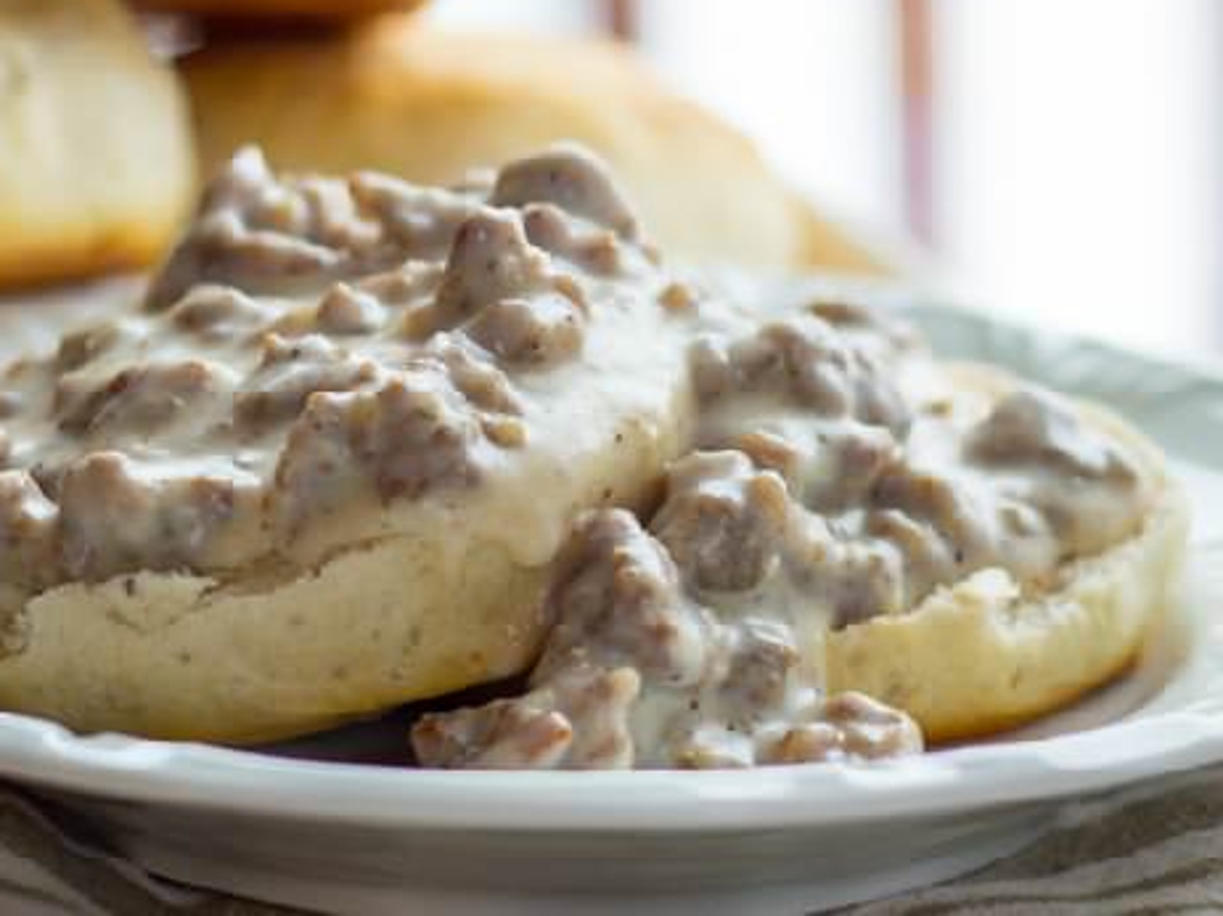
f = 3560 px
Prompt: How far from the camera would you say the biscuit seen at [509, 117] is?
Response: Looks like 37.6 centimeters.

Prompt: How far from the camera would you say point [353, 258] is?
Response: Looks like 25.2 centimeters.

Prompt: How far from the camera would you say point [72, 673] is?
Response: Looks like 21.9 centimeters.

Prompt: How far from the camera would you say point [835, 361] is?
Response: Looks like 23.6 centimeters.

Prompt: How far from the camera would you say point [498, 247] is?
Response: Looks like 23.3 centimeters.

Prompt: What is the direct line distance between point [72, 673] and the biscuit seen at [509, 117]?
Response: I'd say 16.3 centimeters.

